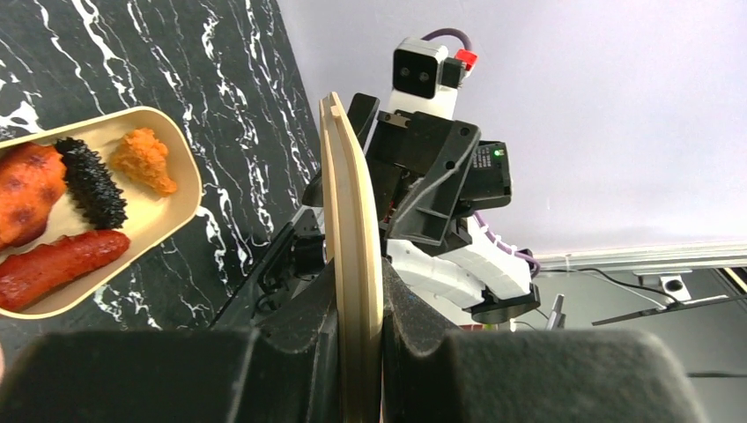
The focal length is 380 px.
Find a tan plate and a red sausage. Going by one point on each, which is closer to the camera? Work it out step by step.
Tan plate: at (159, 215), depth ≈ 34.5 cm
Red sausage: at (34, 270), depth ≈ 22.5 cm
Depths: 22.5 < 34.5
Answer: red sausage
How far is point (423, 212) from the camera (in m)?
0.290
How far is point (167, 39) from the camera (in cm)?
39.4
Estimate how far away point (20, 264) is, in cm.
22.2
